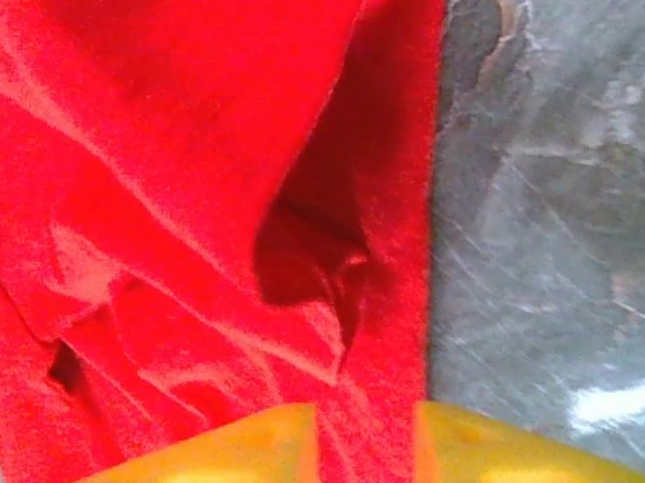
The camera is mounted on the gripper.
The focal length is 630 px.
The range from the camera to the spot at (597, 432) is twelve centimetres.
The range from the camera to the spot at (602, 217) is ten centimetres.
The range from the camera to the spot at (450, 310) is thirteen centimetres.
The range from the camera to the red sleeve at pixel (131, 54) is twelve centimetres.
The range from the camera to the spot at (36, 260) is twenty centimetres.
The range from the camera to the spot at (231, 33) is twelve centimetres.
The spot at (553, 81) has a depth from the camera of ten centimetres.
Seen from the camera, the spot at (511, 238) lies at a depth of eleven centimetres.
